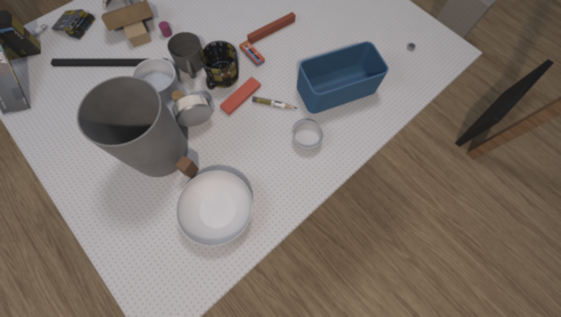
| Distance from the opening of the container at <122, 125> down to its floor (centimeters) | 18.2 cm |
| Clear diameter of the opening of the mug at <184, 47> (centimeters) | 7.8 cm |
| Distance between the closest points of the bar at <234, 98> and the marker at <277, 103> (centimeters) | 1.0 cm |
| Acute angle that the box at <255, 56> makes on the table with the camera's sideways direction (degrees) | 51° |
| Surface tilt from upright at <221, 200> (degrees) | 90° |
